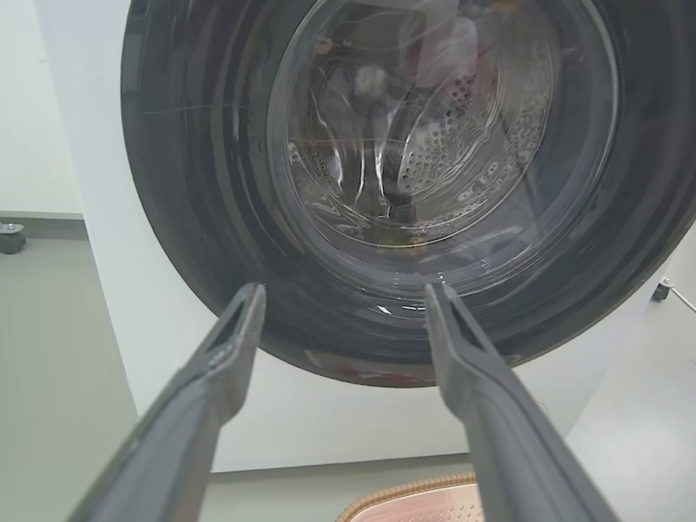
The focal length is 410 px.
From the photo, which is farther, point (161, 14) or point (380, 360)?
point (380, 360)

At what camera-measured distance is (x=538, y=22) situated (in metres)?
0.332

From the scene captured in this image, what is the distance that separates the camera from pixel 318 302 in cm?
40.0

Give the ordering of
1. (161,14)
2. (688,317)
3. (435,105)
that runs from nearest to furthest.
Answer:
(161,14) < (435,105) < (688,317)

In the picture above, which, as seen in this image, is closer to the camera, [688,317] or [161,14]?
[161,14]

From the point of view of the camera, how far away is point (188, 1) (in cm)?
25.7

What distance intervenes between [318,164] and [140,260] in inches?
7.07

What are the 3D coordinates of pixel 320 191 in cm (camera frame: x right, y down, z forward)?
(-2.5, -6.3, 38.0)

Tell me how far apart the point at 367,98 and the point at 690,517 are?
2.666 feet

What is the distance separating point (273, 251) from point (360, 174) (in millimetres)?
108

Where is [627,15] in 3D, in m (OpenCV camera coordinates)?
(0.204, -0.179, 0.301)

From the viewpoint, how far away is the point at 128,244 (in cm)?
34.9

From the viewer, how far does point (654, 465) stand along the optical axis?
2.273 feet

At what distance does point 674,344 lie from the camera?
102.0 centimetres

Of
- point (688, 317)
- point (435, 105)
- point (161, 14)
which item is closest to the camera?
point (161, 14)

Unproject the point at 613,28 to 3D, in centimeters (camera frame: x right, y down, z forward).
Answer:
(20.0, -17.6, 31.2)

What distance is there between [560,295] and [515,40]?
0.777 feet

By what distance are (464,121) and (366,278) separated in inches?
6.73

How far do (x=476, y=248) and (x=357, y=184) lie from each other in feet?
0.442

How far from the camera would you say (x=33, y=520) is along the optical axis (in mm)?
424

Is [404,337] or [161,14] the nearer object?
[161,14]

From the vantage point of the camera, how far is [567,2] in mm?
316

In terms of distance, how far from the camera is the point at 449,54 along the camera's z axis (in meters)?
0.347
